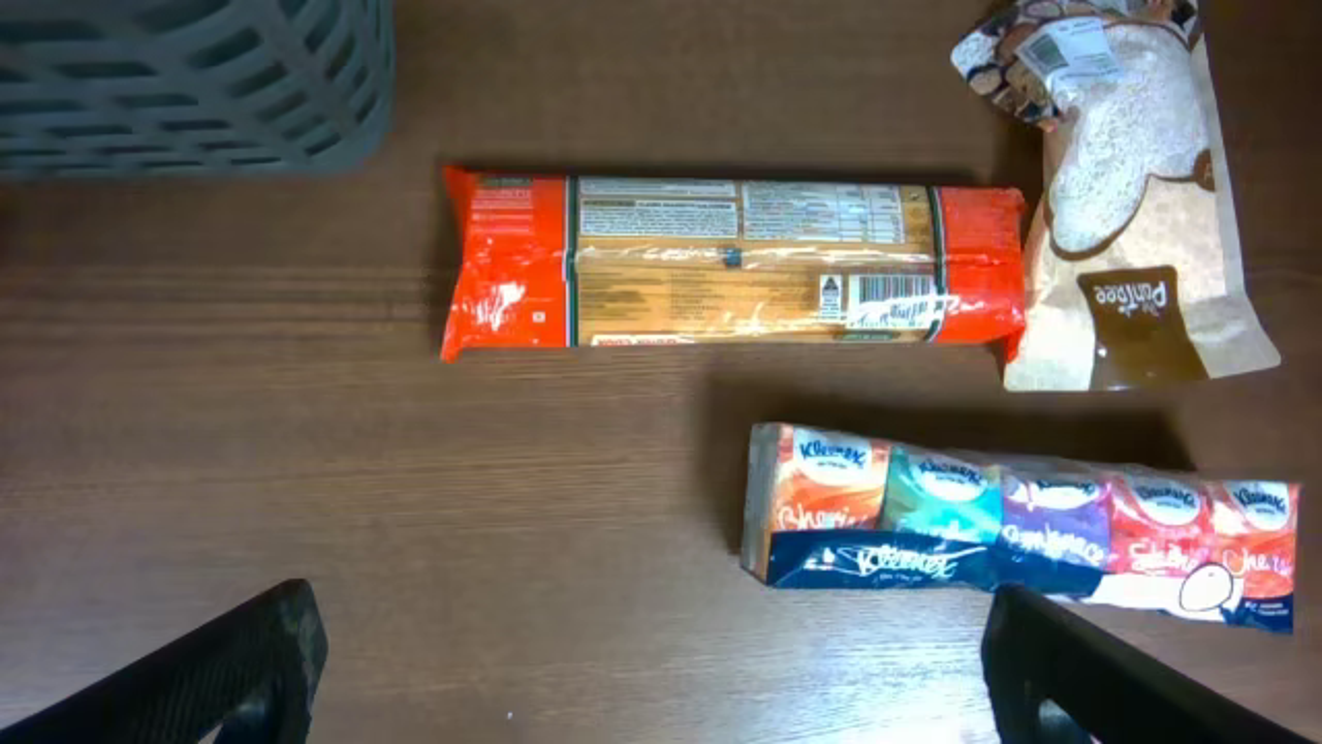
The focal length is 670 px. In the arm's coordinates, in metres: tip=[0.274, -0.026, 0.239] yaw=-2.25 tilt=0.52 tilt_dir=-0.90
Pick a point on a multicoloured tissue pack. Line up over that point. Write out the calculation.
Multicoloured tissue pack: at (874, 513)
Where the gripper would land: (596, 480)
Gap right in the picture ≈ 0.118 m
Gap up in the picture ≈ -0.011 m
Picture right, in the arm's axes = (cos(yaw), sin(yaw)) = (cos(-2.25), sin(-2.25)) = (-0.628, -0.778)
Picture up, in the arm's axes = (-sin(yaw), cos(yaw)) = (0.778, -0.628)
Move = gap right × picture right + gap up × picture up = 0.118 × (-0.628, -0.778) + (-0.011) × (0.778, -0.628) = (-0.083, -0.085) m
Goal = tip + move = (0.274, -0.026) + (-0.083, -0.085) = (0.191, -0.111) m
Distance to move = √((-0.083)² + (-0.085)²) = 0.119 m
Lined up already (within 0.02 m)? 0.119 ≥ 0.02, so no
